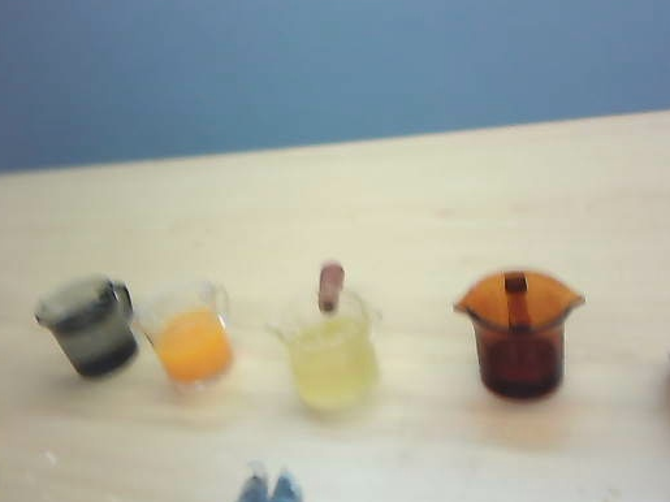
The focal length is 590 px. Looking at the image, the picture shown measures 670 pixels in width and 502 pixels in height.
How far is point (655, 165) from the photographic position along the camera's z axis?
55.6 cm

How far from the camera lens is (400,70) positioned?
1.76 m

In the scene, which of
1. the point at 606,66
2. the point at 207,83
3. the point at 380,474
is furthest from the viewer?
the point at 207,83

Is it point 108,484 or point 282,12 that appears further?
point 282,12

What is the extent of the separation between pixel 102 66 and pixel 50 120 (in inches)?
15.49

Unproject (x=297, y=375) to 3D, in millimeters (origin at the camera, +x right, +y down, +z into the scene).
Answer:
(-25, 81, 384)

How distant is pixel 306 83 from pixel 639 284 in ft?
5.20

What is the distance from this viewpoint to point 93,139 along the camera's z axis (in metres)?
2.33

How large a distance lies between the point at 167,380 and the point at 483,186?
35.1cm

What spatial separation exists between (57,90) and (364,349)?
224.2 cm

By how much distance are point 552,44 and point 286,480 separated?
161.0 cm

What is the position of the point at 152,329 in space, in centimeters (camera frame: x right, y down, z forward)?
(-13.1, 5.7, 42.4)

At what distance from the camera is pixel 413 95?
5.920ft

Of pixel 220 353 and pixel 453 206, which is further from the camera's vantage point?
pixel 453 206

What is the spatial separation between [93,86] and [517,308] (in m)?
2.18

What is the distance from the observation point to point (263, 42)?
1.84 meters

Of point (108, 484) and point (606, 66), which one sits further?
point (606, 66)

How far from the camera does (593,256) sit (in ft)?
1.51

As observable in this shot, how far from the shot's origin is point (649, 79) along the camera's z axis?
1653 millimetres

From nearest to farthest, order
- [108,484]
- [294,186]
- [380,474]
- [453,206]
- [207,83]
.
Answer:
[380,474] → [108,484] → [453,206] → [294,186] → [207,83]

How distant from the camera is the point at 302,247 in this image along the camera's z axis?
22.36 inches

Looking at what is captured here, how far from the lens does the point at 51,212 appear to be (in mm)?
781

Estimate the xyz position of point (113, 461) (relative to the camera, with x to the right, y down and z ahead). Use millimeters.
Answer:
(-145, 138, 387)
